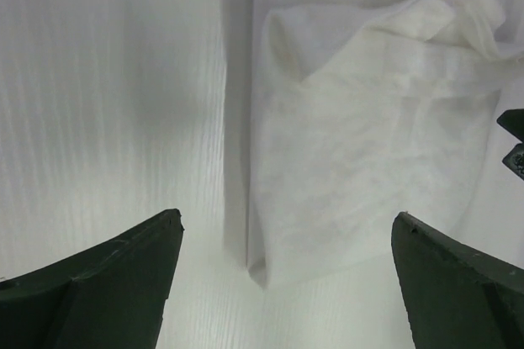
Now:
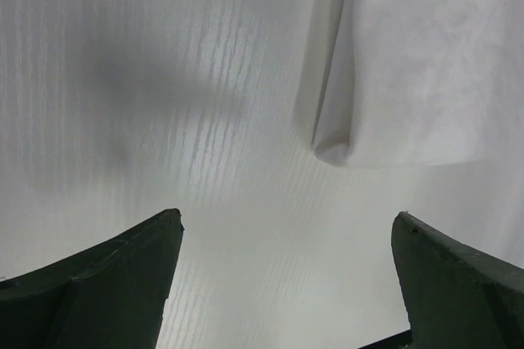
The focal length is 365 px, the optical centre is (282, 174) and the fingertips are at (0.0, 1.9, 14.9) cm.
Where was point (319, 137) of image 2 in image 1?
[251, 261]
